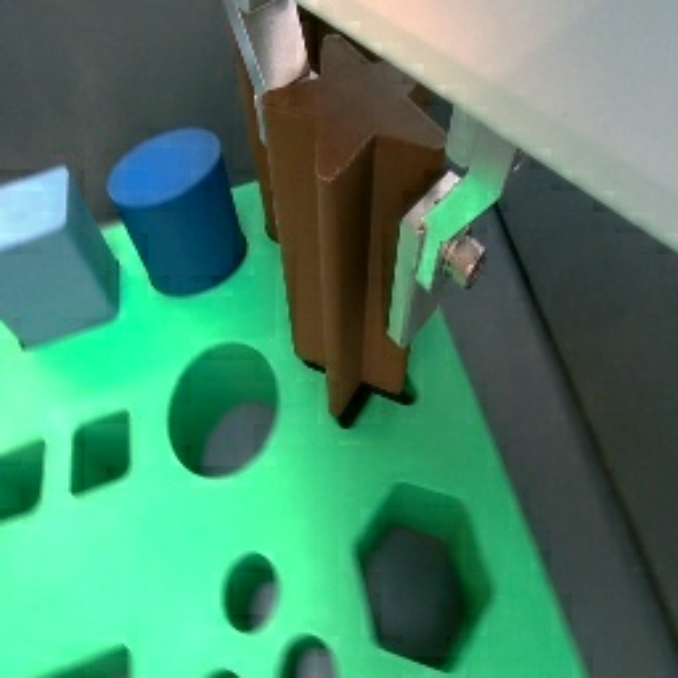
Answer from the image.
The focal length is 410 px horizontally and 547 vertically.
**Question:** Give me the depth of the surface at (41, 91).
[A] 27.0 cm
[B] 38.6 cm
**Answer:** [A] 27.0 cm

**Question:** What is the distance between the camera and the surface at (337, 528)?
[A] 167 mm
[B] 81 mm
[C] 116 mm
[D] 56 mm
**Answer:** [A] 167 mm

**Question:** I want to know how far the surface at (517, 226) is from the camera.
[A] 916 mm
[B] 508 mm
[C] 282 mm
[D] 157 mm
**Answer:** [C] 282 mm

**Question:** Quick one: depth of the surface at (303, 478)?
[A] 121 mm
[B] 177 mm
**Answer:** [B] 177 mm

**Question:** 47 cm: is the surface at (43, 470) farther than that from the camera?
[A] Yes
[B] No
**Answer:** [B] No

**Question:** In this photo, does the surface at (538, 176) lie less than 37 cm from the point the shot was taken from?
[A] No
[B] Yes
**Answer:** [B] Yes

